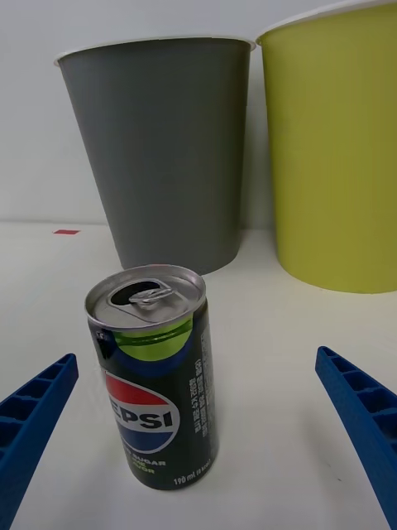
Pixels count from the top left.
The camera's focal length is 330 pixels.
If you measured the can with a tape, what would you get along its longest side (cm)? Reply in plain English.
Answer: That's around 11.3 centimeters.
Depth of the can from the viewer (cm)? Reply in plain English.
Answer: Close to 12.8 centimeters.
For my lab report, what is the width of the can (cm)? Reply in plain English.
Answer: Just about 4.8 centimeters.
